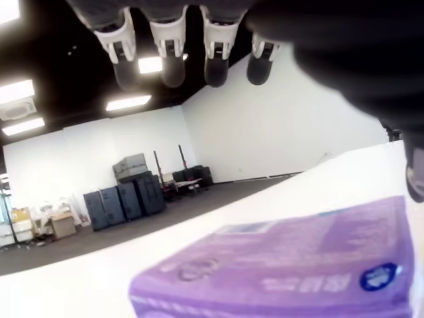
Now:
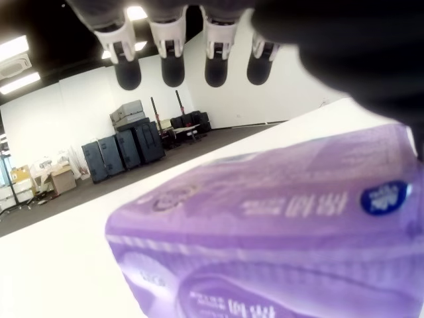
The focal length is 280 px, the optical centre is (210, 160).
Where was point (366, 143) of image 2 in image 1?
[366, 220]
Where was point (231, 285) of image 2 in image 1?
out of view
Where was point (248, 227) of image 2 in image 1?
[268, 301]
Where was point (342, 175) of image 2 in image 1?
[345, 255]
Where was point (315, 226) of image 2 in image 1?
[323, 300]
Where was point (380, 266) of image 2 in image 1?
out of view
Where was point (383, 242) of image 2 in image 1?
[375, 309]
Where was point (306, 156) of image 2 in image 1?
[314, 235]
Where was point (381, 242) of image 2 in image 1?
[374, 308]
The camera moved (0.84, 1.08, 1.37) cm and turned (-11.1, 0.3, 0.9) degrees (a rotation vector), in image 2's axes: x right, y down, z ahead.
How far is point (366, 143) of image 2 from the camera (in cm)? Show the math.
Same point in image 1: (366, 220)
Lens distortion: too large to triangulate
Depth ≈ 8.8 cm
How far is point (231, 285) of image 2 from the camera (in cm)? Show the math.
Same point in image 1: out of view, so can't triangulate
Depth ≈ 7.1 cm
